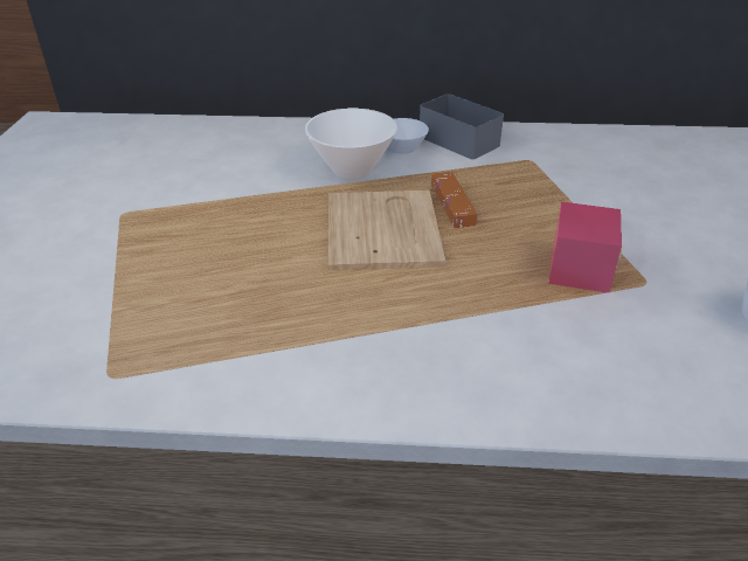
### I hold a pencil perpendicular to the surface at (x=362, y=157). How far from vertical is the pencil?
~62 deg

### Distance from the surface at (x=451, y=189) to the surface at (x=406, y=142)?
~157 mm

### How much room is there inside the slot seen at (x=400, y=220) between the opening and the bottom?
~5 mm

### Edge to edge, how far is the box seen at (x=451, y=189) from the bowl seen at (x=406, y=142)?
~96 mm

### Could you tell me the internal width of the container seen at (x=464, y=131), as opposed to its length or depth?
~74 mm

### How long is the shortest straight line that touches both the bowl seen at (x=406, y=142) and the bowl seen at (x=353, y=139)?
~24 mm

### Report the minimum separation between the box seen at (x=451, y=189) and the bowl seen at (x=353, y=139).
~81 mm

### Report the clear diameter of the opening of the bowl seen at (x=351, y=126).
~137 mm

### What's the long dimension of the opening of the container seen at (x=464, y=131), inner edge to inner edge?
~125 mm

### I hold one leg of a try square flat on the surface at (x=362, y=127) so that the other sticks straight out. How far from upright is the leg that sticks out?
~61 deg

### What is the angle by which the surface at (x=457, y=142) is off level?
~90 deg

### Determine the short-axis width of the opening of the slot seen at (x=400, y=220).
~36 mm

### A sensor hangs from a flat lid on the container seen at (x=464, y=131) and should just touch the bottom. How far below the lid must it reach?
~57 mm

